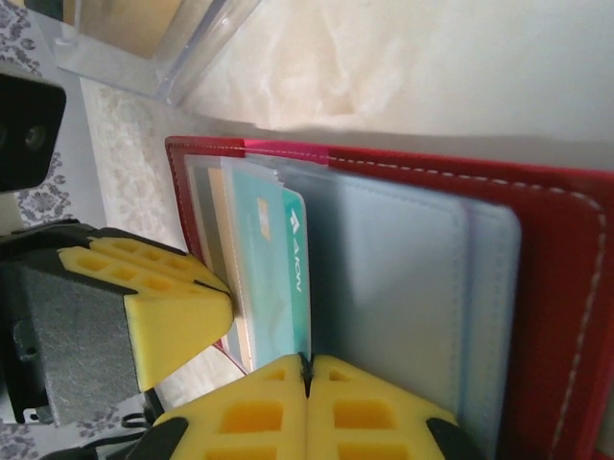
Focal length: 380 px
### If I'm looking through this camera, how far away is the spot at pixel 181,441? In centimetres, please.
It's about 5.8 cm away.

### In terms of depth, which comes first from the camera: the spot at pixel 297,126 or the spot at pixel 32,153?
The spot at pixel 297,126.

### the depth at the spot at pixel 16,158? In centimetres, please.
Somewhere near 13.9 cm.

